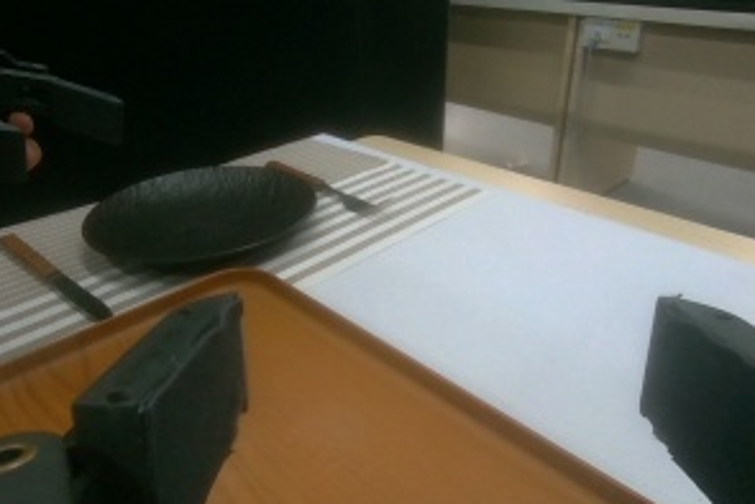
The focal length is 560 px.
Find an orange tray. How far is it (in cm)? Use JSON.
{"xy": [392, 492], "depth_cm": 27.1}
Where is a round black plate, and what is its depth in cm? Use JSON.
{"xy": [203, 216], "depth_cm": 54.0}
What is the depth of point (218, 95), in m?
0.797
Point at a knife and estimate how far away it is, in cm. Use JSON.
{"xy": [11, 241], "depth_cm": 49.4}
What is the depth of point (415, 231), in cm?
51.3
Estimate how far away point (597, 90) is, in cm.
113.4
